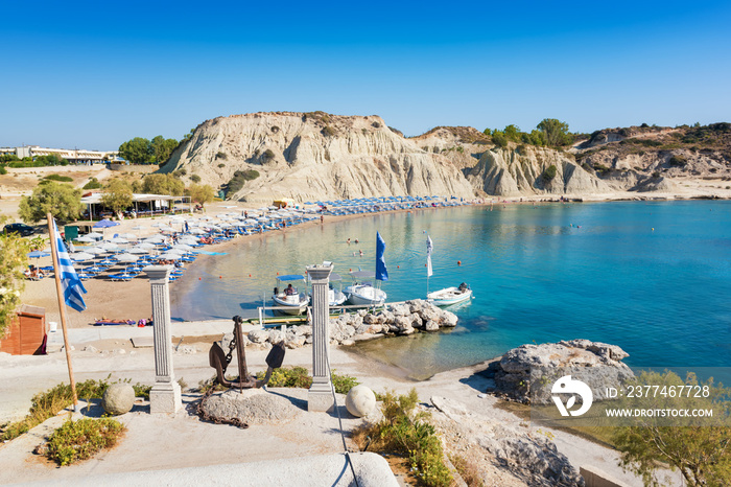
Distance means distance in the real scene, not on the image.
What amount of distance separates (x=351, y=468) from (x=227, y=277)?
29.6 m

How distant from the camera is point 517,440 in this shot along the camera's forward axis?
12.1 meters

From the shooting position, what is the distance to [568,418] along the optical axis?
15453 mm

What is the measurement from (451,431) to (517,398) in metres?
5.77

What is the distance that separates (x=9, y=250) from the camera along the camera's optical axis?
11008 millimetres

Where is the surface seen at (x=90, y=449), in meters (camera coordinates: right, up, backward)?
(-5.91, -4.43, -9.76)

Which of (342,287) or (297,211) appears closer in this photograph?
(342,287)

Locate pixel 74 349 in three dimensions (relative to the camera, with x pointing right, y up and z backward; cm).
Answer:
(-1189, -433, -1856)

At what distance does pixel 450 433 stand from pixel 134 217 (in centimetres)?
5483

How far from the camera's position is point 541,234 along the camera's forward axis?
61.8 meters

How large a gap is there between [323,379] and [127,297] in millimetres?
22392

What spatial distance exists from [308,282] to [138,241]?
1832cm

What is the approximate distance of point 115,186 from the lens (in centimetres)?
5566

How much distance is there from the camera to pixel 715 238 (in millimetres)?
57250

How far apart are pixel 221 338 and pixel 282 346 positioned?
1032 cm

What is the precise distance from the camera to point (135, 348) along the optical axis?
760 inches

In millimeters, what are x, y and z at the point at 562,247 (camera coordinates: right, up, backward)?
(22648, -421, -52250)

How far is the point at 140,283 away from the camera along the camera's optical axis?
32.7m

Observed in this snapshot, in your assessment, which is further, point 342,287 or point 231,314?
point 342,287

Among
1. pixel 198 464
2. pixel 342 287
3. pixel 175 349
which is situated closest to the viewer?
pixel 198 464

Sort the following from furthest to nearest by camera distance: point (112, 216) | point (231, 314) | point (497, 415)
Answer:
point (112, 216)
point (231, 314)
point (497, 415)

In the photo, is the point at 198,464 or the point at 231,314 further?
the point at 231,314

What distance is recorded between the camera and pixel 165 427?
11008 mm
